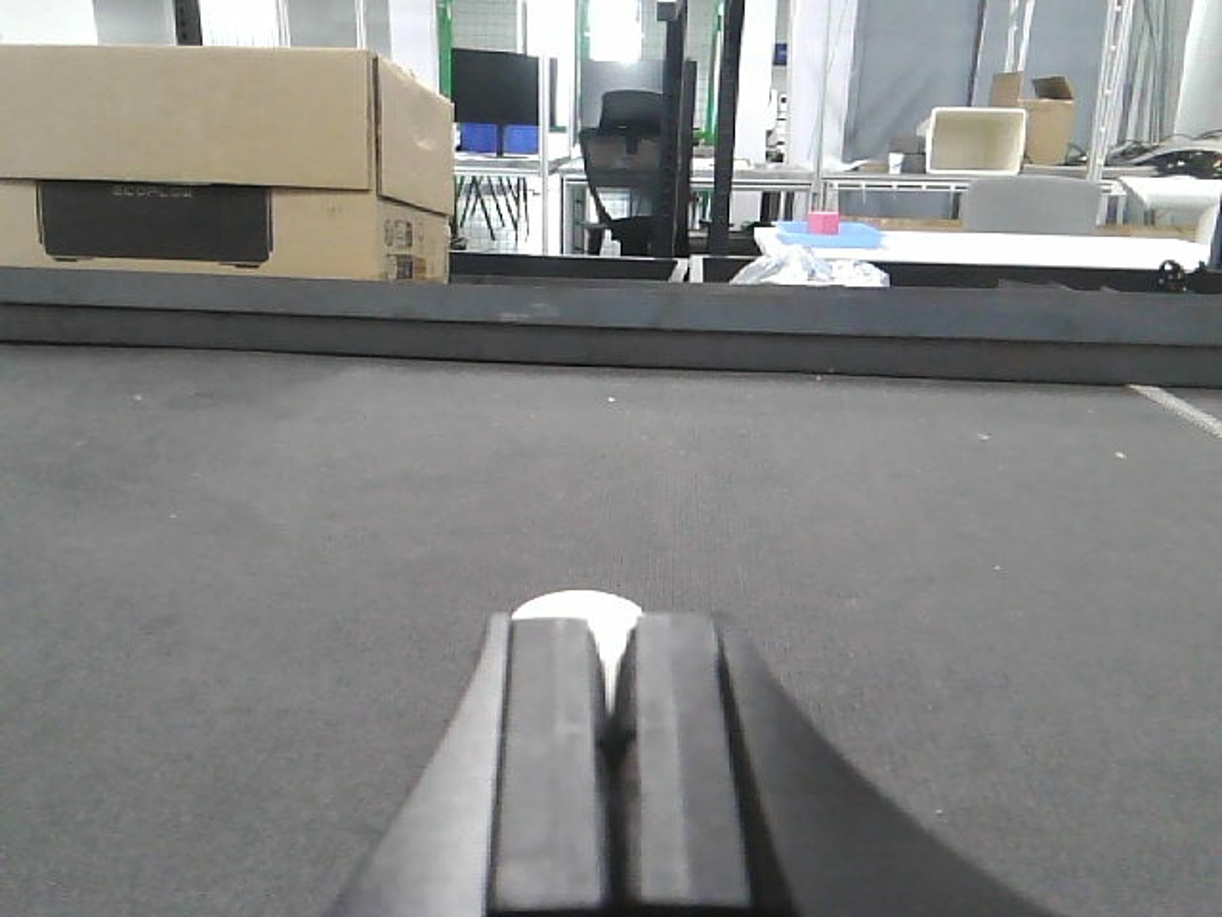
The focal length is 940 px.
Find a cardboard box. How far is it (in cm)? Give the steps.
Location: (218, 161)
Opposite edges: (224, 272), (228, 49)
Size in pixels = √((228 − 224)² + (272 − 49)²) = 223 px
True size ≈ 21.4 cm
Distance from the camera = focal length × true size ÷ size in pixels = 940 × 21.4 ÷ 223 = 90.2 cm
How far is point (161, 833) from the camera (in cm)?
32.3
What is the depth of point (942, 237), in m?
2.219
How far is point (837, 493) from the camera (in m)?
0.624
